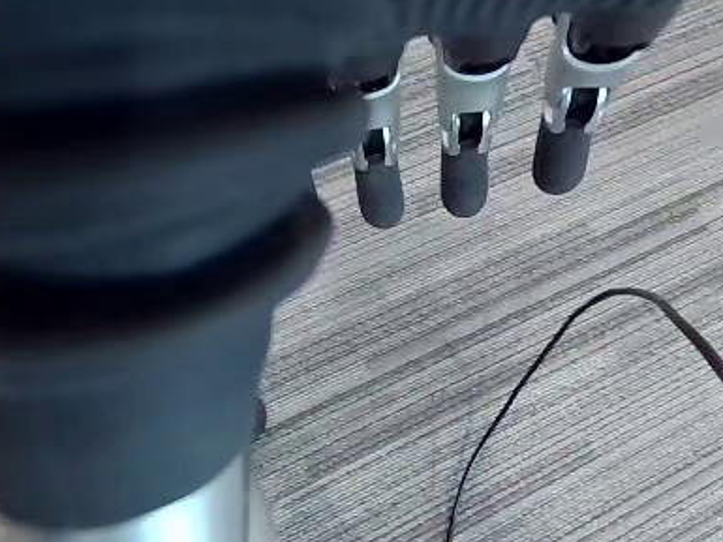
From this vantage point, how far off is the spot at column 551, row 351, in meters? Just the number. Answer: 0.605
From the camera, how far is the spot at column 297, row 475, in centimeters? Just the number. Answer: 54.7
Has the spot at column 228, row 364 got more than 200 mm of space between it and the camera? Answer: No
